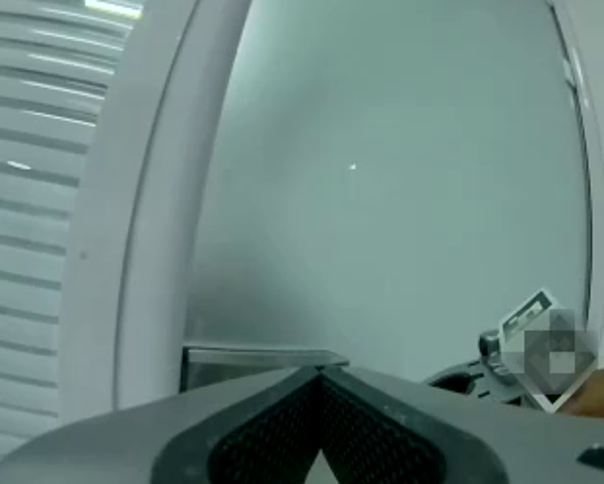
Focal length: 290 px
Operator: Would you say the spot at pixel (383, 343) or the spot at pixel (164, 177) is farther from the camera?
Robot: spot at pixel (383, 343)
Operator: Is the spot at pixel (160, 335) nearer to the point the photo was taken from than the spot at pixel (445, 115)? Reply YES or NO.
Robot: YES
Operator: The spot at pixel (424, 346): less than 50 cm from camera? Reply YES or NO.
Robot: YES
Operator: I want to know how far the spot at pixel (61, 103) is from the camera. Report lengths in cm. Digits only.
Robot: 13.7
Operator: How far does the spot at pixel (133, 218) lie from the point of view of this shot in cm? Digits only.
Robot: 14.8
